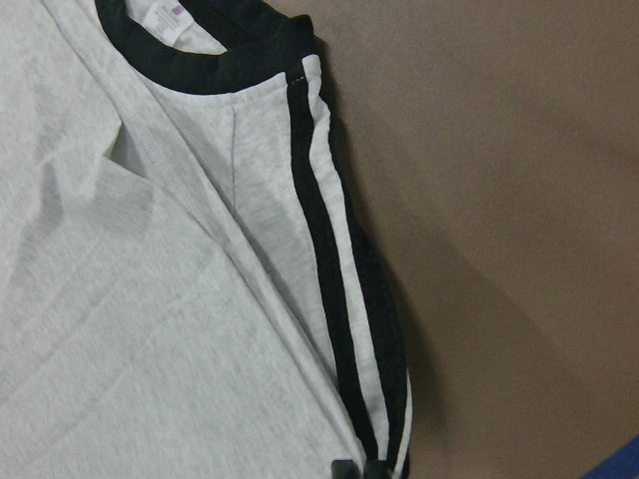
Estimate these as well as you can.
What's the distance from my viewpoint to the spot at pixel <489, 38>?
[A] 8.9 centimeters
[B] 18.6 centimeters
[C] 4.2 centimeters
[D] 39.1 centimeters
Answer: B
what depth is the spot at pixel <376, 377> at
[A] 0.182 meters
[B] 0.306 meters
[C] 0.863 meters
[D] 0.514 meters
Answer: A
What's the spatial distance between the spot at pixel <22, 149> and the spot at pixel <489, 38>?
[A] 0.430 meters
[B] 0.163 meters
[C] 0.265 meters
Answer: C
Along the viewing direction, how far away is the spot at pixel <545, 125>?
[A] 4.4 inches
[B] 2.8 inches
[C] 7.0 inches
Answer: C
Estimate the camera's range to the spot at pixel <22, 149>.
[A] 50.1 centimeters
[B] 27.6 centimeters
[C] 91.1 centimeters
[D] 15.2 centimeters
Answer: B
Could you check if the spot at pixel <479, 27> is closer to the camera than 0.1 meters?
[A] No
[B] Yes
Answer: A
